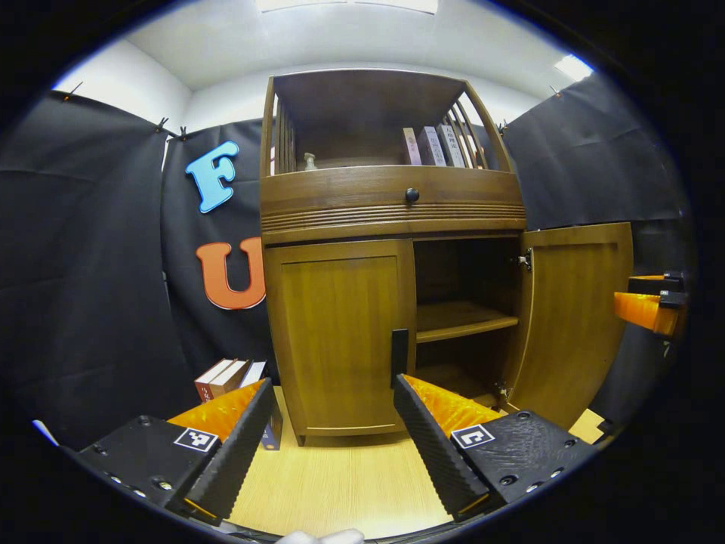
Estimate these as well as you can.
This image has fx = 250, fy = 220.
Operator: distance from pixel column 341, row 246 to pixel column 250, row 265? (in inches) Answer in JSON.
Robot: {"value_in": 21.1}
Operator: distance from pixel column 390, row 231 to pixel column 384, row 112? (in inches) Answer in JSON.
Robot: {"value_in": 23.1}
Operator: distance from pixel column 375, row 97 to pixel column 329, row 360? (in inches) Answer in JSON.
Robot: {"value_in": 32.5}
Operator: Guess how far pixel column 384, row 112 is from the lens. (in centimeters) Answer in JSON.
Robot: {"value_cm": 65.2}
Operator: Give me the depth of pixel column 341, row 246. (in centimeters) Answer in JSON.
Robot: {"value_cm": 40.2}
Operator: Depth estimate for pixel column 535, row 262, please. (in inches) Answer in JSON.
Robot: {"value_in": 15.6}
